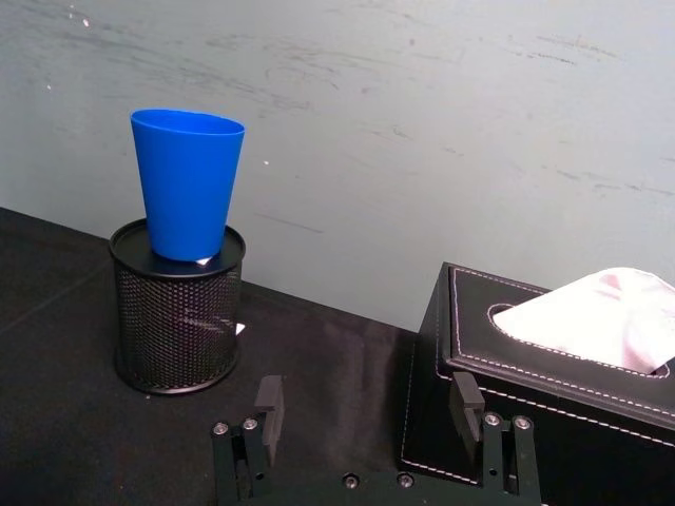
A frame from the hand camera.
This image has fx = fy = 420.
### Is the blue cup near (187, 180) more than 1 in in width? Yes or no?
yes

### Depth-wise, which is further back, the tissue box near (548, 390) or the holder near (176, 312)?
the holder

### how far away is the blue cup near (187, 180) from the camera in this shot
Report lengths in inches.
about 9.0 in

